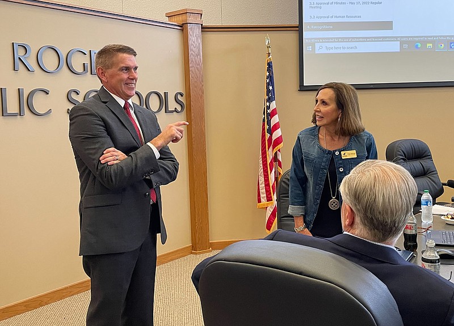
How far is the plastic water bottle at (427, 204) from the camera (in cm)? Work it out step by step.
Opposite edges: (426, 189), (426, 224)
Physical size ≈ 17.5 cm
Apparent size = 224 - 189 = 35 px
Focal length ≈ 500 px
Distance = focal length × physical size / apparent size = 500 × 17.5 / 35 = 250.0 cm
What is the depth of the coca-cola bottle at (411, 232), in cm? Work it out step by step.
Opposite edges: (411, 212), (412, 252)
Physical size ≈ 16.5 cm
Apparent size = √((412 - 411)² + (252 - 212)²) = 40 px
Distance = focal length × physical size / apparent size = 500 × 16.5 / 40 = 206.2 cm
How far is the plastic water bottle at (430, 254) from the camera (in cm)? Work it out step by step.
Opposite edges: (430, 239), (430, 270)
Physical size ≈ 11.3 cm
Apparent size = 270 - 239 = 31 px
Distance = focal length × physical size / apparent size = 500 × 11.3 / 31 = 182.3 cm
